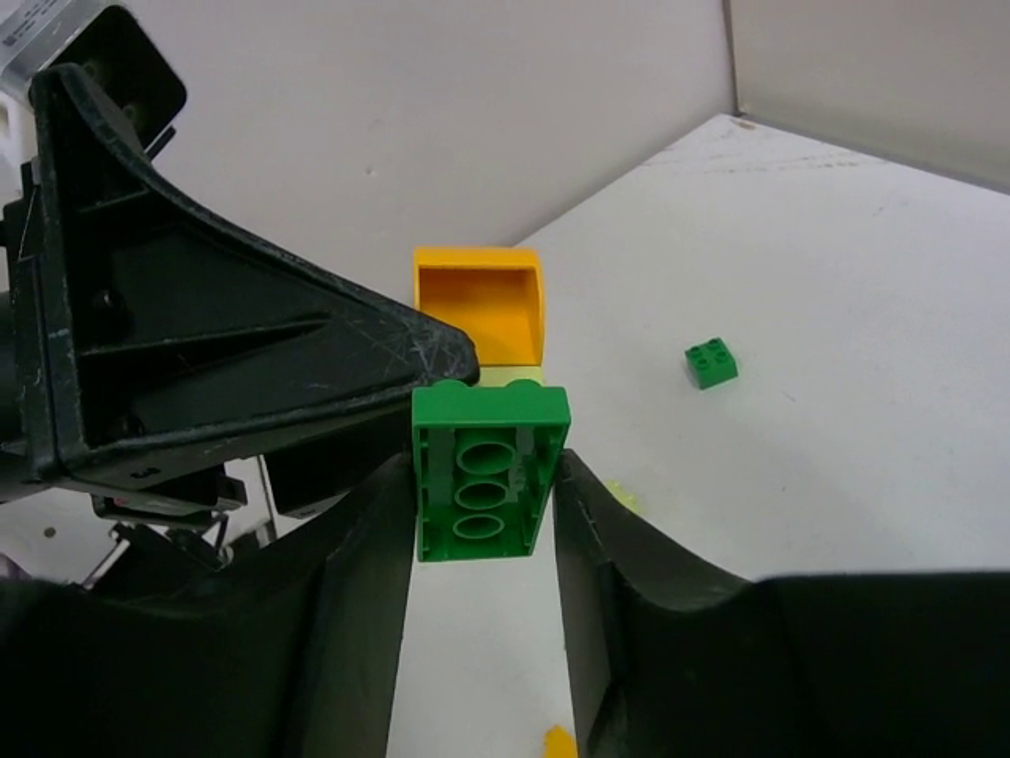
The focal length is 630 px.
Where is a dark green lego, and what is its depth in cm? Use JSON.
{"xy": [710, 359], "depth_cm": 50.5}
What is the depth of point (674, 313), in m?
0.582
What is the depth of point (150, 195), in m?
0.143
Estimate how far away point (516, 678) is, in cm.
41.2
